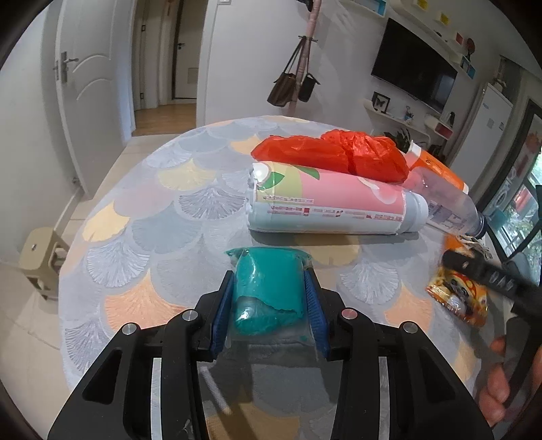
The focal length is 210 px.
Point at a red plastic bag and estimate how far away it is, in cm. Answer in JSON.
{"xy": [332, 152], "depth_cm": 15.0}
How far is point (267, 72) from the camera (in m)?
1.267
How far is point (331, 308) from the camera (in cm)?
8.1
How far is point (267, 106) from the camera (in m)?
1.487
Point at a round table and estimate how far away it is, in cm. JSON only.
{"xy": [136, 237], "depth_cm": 13.8}
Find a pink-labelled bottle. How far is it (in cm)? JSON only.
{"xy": [332, 206], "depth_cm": 13.6}
